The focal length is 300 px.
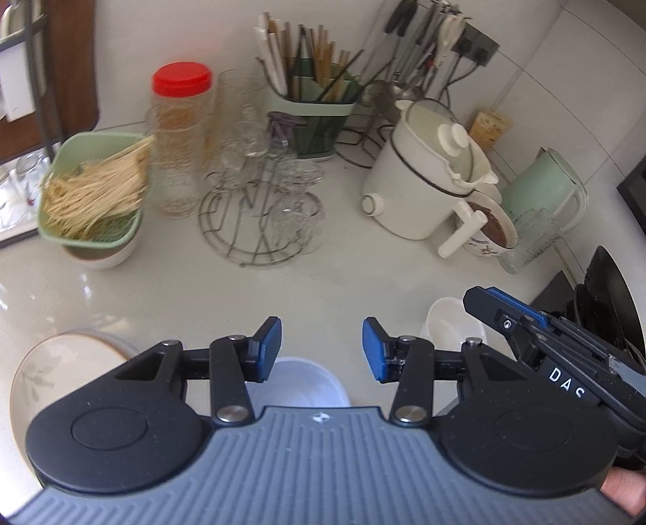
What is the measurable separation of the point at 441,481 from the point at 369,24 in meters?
0.63

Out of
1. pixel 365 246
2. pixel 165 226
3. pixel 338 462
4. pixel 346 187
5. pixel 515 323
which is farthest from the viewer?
pixel 346 187

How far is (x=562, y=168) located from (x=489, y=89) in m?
0.39

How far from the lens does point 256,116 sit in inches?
15.77

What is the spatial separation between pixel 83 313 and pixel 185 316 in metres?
0.14

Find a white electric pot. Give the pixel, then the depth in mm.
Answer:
(428,178), 422 mm

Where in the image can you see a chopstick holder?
(315, 117)

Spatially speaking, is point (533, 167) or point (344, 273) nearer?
point (344, 273)

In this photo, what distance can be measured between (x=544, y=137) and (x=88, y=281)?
3.877 feet

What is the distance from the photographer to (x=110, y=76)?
0.32 meters

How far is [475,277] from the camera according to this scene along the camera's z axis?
546 mm

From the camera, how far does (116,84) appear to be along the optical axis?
333 millimetres

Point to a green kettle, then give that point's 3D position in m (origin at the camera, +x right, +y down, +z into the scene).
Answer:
(545,190), at (0.537, -0.151, 0.573)

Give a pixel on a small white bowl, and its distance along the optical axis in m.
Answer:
[448, 323], 0.447 m

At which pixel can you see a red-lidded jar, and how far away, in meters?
[182, 133], 0.321 meters

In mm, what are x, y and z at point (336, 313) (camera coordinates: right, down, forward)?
(18, 82, 405)

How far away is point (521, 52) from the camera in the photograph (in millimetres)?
632

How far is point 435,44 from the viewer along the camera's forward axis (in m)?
0.41

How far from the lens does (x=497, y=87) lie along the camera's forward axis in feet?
2.46

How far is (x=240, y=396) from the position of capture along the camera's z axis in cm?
6.6

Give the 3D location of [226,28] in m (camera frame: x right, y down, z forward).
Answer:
(-0.149, -0.347, 0.356)

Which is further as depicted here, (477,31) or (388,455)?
(477,31)
